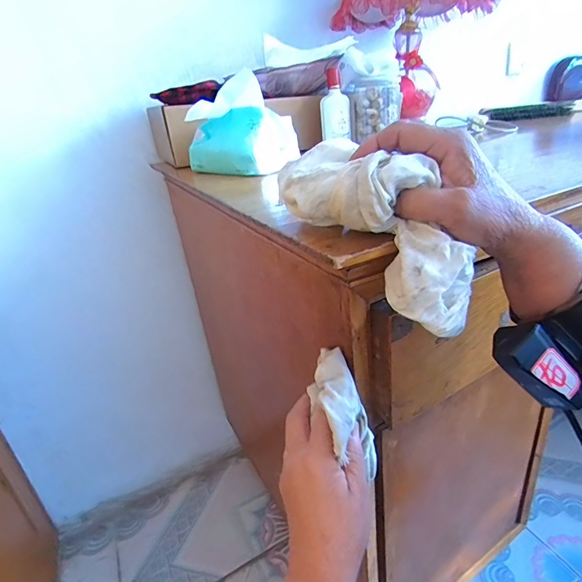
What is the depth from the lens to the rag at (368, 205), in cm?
26.4
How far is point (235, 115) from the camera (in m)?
0.511
